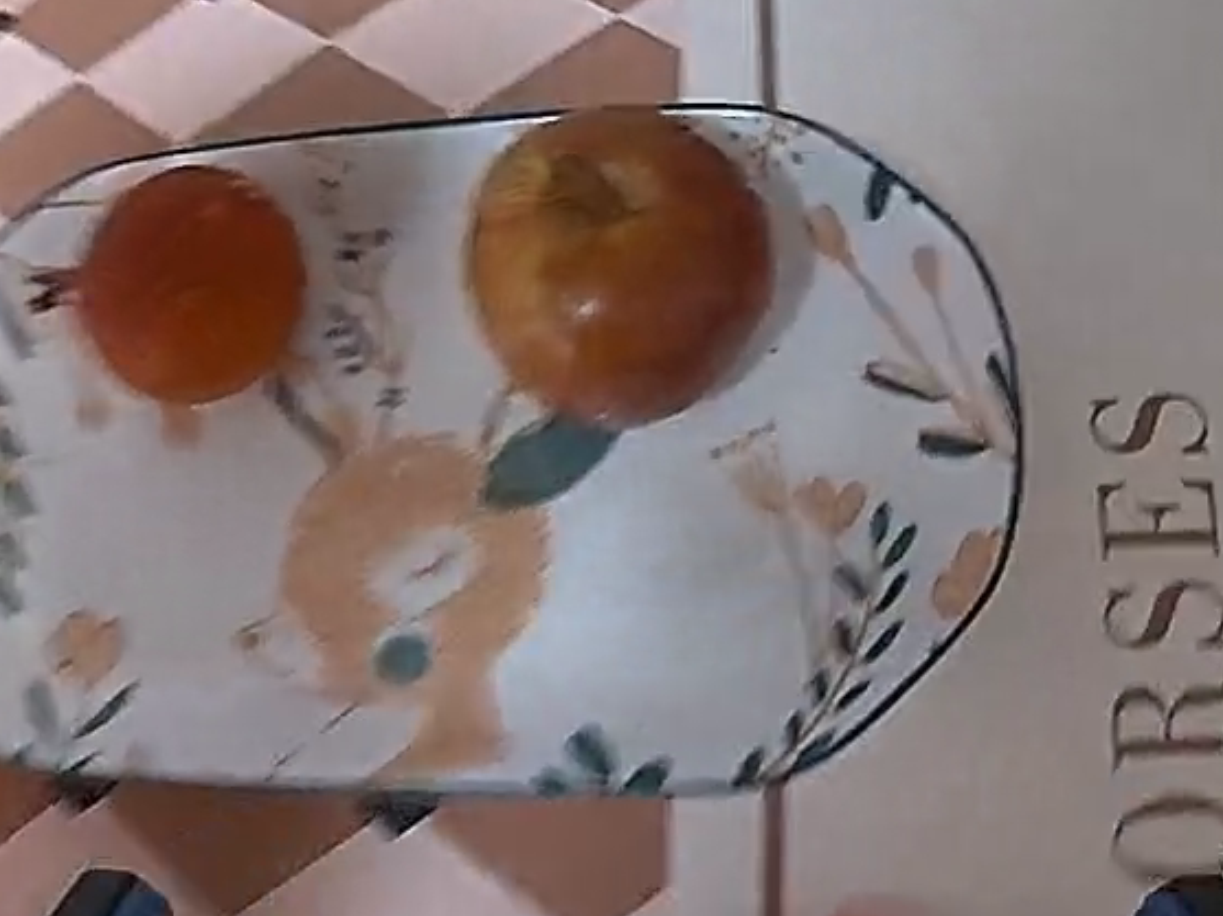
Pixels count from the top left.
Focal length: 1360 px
(1) If the patterned oval plate at (369,570) were pushed to the right in the image, would it end up nearer the photo's centre?
Solution: yes
(2) Someone sharing the camera's viewpoint is told to glance toward the patterned oval plate at (369,570). With 12 o'clock straight ahead, should they glance nearer 3 o'clock or 9 o'clock?
Solution: 9 o'clock
